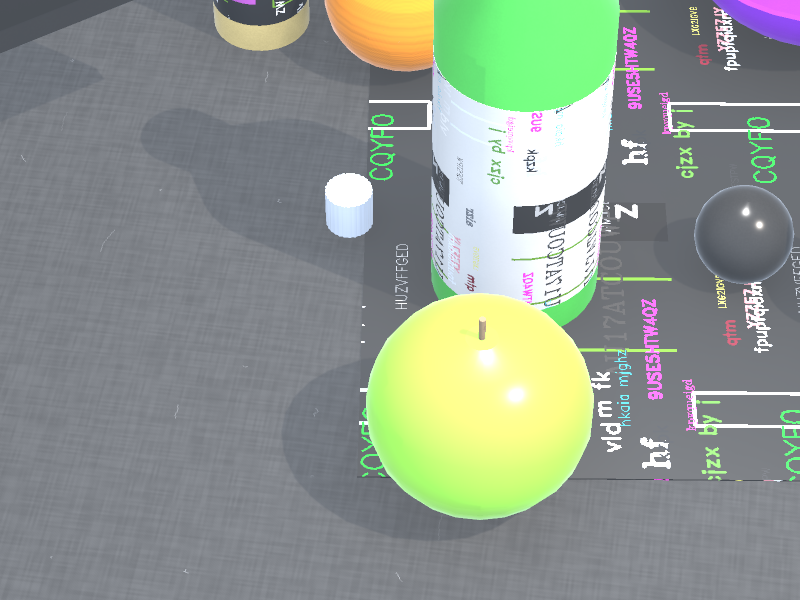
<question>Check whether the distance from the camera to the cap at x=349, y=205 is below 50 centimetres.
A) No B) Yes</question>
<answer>A) No</answer>
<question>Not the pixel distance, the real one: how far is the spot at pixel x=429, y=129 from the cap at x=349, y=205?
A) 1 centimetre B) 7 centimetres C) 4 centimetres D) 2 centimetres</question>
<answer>B) 7 centimetres</answer>
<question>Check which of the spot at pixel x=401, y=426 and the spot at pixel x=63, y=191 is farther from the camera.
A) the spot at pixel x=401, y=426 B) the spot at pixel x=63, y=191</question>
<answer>B) the spot at pixel x=63, y=191</answer>
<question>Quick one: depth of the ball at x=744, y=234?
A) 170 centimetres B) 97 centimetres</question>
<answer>B) 97 centimetres</answer>
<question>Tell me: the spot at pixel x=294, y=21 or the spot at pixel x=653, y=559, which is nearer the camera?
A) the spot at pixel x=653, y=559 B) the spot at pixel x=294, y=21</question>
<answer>A) the spot at pixel x=653, y=559</answer>
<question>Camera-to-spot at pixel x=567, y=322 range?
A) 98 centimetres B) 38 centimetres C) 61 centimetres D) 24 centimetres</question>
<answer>A) 98 centimetres</answer>
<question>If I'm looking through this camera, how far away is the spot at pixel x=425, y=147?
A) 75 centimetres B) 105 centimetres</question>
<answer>B) 105 centimetres</answer>
